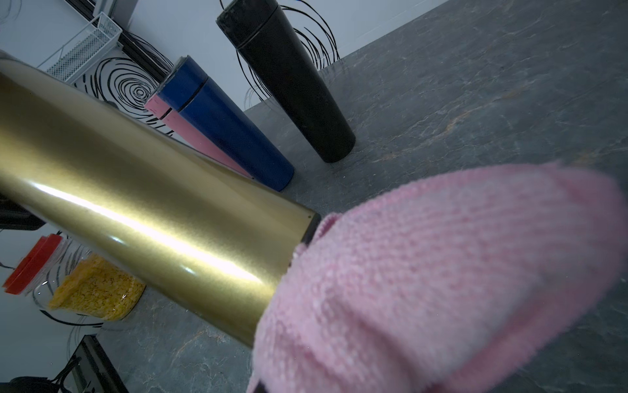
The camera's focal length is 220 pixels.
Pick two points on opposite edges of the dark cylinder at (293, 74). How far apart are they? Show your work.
Physical span: about 6.0 cm
Endpoints: (270, 92), (311, 61)
Span in the image = sqrt((311 - 270)^2 + (92 - 61)^2) = 51 px
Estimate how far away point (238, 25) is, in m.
0.220
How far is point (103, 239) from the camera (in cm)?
9.0
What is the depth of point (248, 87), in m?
0.739
